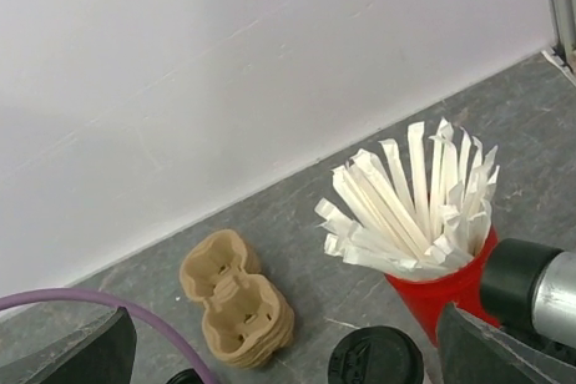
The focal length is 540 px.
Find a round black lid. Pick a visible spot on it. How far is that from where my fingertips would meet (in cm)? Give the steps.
Where the fingertips would meet: pixel (284, 320), depth ≈ 15.0 cm
Round black lid: pixel (375, 360), depth ≈ 48.1 cm
Forward = object depth − fingertip depth = 48.1 − 15.0 = 33.1 cm
Right of the fingertips ≈ 7.8 cm
Down from the fingertips ≈ 7.3 cm
Straight-line distance = √(forward² + right² + down²) = √(33.1² + 7.8² + 7.3²) = 34.8 cm
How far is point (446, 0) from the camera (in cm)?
72.3
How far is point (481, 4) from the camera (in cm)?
73.1
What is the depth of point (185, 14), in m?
0.709
